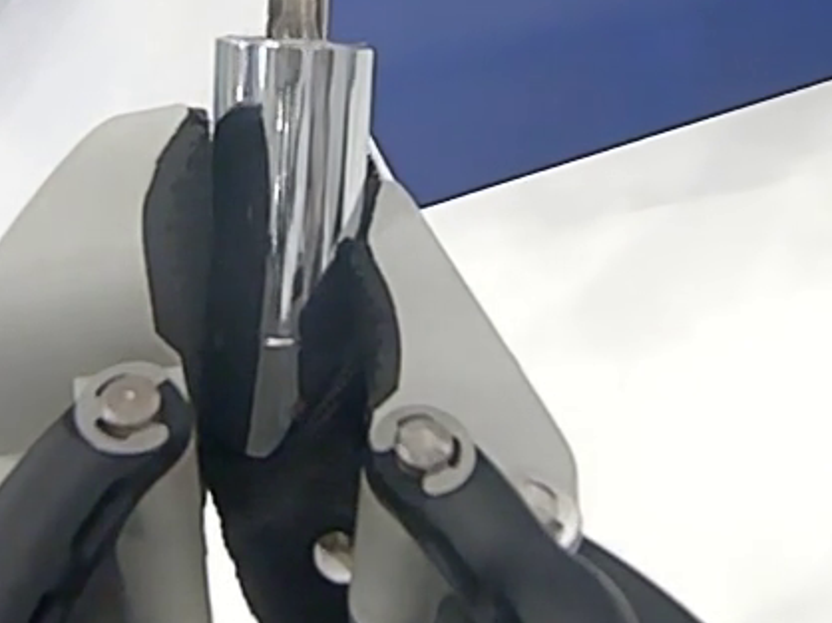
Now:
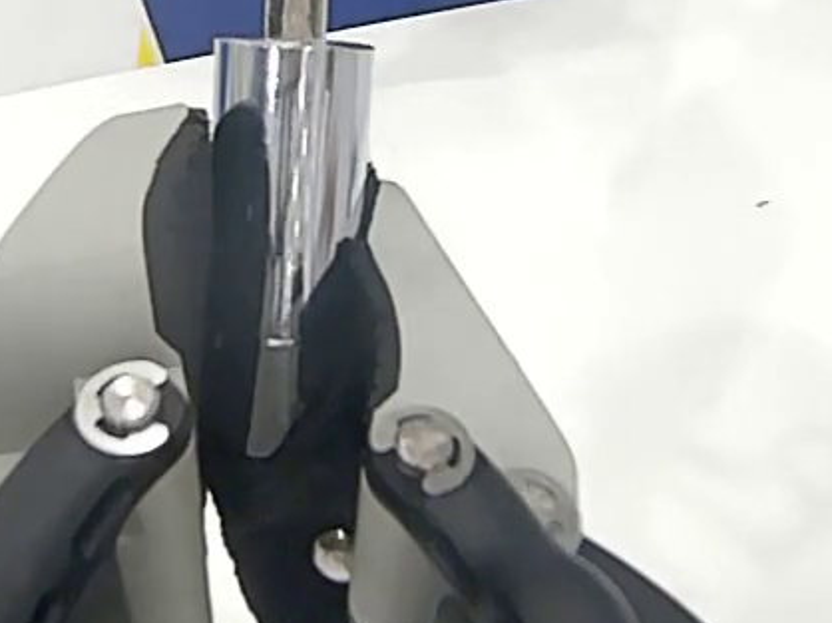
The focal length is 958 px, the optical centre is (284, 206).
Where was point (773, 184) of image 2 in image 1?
out of view
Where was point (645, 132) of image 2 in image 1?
out of view
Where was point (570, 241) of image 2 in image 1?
out of view
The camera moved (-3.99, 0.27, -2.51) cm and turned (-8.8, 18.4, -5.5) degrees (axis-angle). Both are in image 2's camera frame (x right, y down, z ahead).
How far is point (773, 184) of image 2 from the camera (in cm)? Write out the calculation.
In image 1: out of view, so can't triangulate
Depth ~ 48.6 cm
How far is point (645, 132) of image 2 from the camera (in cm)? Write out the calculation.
In image 1: out of view, so can't triangulate
Depth ~ 53.0 cm
